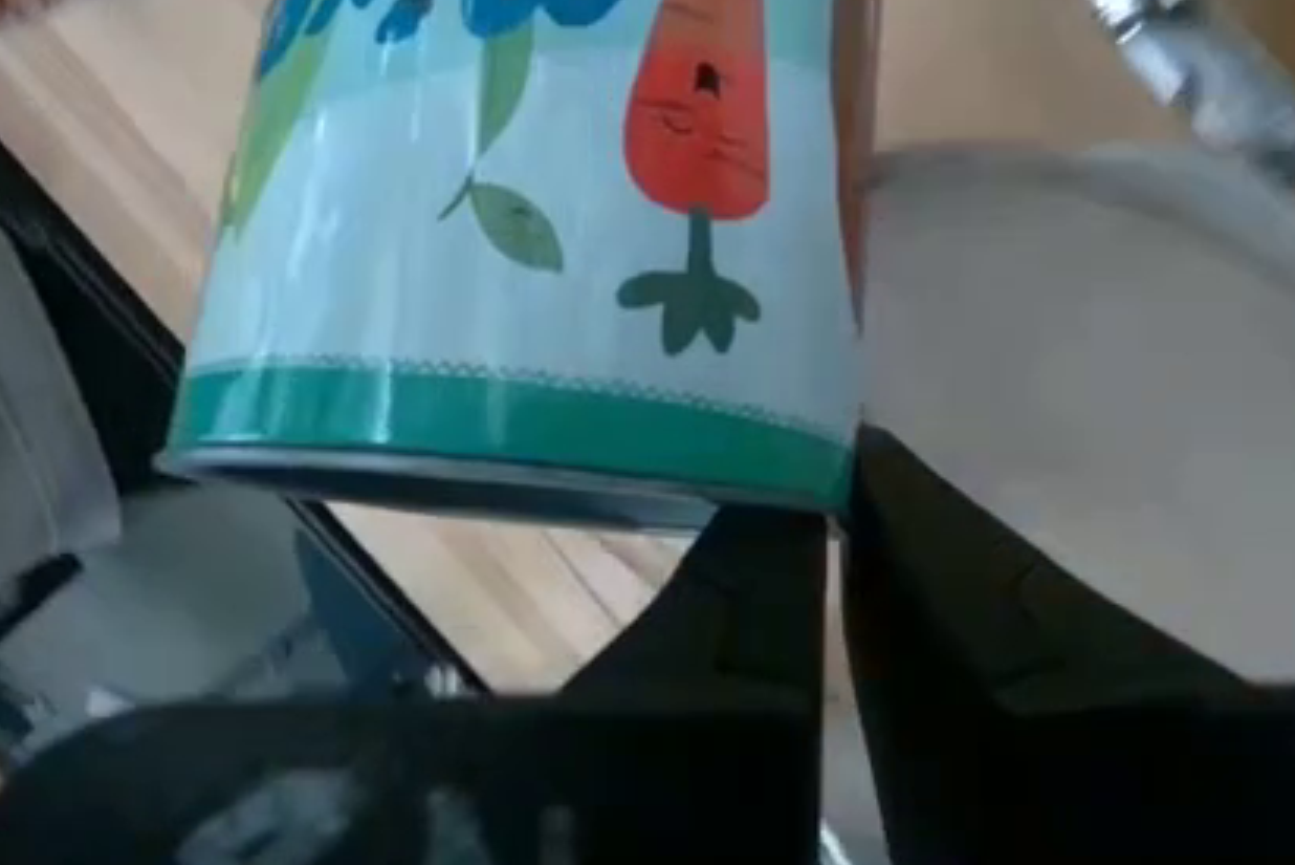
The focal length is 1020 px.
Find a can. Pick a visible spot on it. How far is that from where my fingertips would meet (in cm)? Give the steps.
Where the fingertips would meet: at (830, 488), depth ≈ 10.9 cm
Can: at (526, 331), depth ≈ 7.6 cm
Forward = object depth − fingertip depth = 7.6 − 10.9 = -3.3 cm
Right of the fingertips ≈ -2.6 cm
Down from the fingertips ≈ -1.7 cm
Distance = √(forward² + right² + down²) = √((-3.3)² + (-2.6)² + (-1.7)²) = 4.5 cm
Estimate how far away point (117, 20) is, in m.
0.324
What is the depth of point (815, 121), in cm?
8.9
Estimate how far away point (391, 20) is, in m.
0.083
